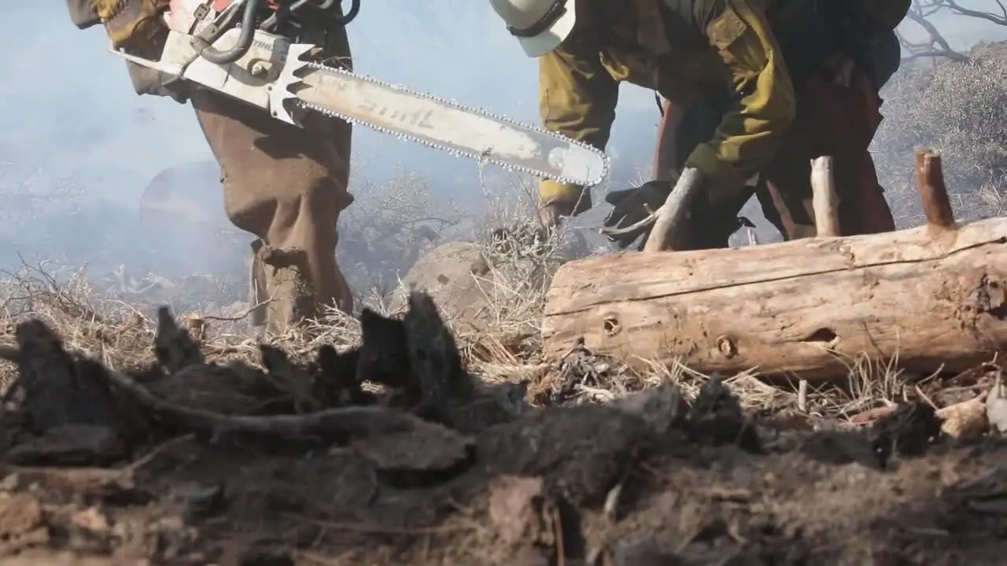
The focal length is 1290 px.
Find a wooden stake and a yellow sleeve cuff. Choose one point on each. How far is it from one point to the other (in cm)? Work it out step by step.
Wooden stake: at (673, 214), depth ≈ 210.8 cm
Yellow sleeve cuff: at (715, 173), depth ≈ 223.9 cm
Difference across the image ≈ 11.8 cm
Depth difference = 223.9 - 210.8 = 13.1 cm
Total distance = √(difference across the image² + depth difference²) = √(11.8² + 13.1²) = 17.6 cm
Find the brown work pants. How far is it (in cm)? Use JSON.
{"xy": [284, 190], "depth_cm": 233.9}
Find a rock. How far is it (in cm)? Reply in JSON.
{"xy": [453, 284], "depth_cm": 250.9}
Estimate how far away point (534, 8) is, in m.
2.269
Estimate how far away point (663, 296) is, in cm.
169.5
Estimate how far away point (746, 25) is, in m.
2.177
